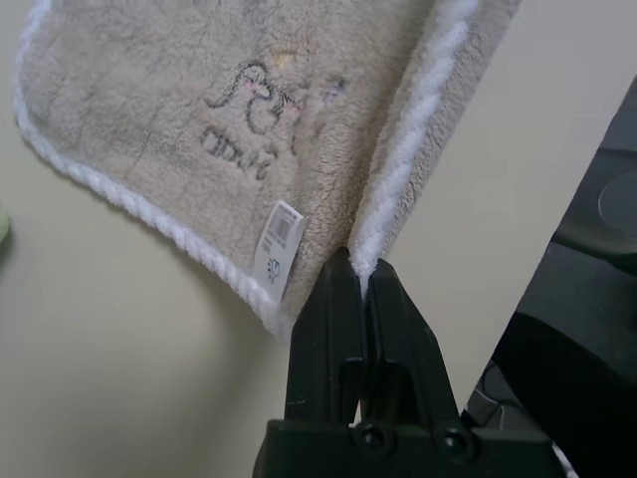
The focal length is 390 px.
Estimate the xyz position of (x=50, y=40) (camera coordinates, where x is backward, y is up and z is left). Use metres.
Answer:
(-0.190, 0.098, 0.131)

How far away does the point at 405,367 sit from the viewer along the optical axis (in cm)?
8.0

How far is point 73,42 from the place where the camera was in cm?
19.0

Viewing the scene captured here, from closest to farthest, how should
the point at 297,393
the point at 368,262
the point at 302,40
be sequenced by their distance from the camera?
the point at 297,393 < the point at 368,262 < the point at 302,40

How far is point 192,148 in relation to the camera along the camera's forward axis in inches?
7.32

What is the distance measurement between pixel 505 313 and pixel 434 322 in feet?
0.124

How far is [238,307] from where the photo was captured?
201mm

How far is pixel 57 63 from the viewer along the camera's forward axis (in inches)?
7.50

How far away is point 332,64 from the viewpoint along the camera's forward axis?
170 millimetres

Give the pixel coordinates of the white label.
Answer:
(278, 248)

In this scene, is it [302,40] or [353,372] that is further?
[302,40]

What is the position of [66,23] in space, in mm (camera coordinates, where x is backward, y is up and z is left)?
(-189, 106, 123)

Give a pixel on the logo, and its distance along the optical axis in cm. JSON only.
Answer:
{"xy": [261, 111], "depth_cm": 18.2}

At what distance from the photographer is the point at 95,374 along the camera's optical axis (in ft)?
0.688

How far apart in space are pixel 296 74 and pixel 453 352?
16.2 centimetres

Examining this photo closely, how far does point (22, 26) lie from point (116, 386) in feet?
0.612

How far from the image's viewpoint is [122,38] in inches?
7.44

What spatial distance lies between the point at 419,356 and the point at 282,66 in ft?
0.482

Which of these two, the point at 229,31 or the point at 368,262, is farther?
the point at 229,31
